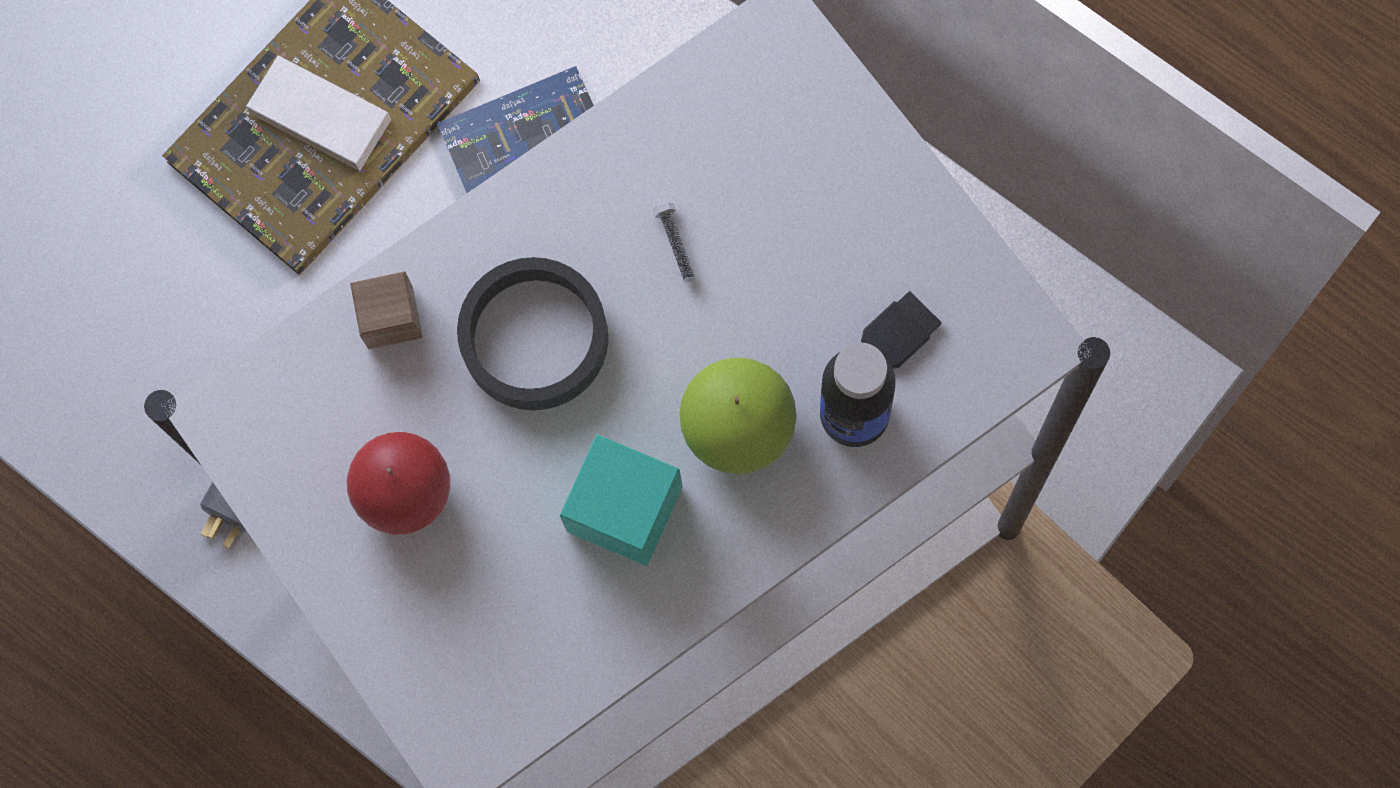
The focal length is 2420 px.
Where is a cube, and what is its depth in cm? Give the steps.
Pixel: (386, 310)
Edge pixels: (379, 277), (392, 343)
Size in the image = sqrt((392 - 379)^2 + (343 - 277)^2) = 67 px
True size ≈ 4.1 cm
Distance from the camera = focal length * true size / size in the image = 2420 * 4.1 / 67 = 148.1 cm
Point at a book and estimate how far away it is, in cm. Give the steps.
Pixel: (296, 174)
Edge pixels: (230, 215), (412, 20)
Size in the image = sqrt((412 - 230)^2 + (215 - 20)^2) = 267 px
True size ≈ 23.9 cm
Distance from the camera = focal length * true size / size in the image = 2420 * 23.9 / 267 = 216.6 cm
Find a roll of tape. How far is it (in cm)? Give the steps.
Pixel: (508, 279)
Edge pixels: (514, 260), (550, 407)
Size in the image = sqrt((550 - 514)^2 + (407 - 260)^2) = 151 px
True size ≈ 9.6 cm
Distance from the camera = focal length * true size / size in the image = 2420 * 9.6 / 151 = 153.9 cm
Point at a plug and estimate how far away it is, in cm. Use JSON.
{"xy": [901, 329], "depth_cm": 149.9}
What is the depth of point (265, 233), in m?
2.126
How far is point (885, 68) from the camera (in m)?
2.273
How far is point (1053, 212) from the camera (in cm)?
229.2
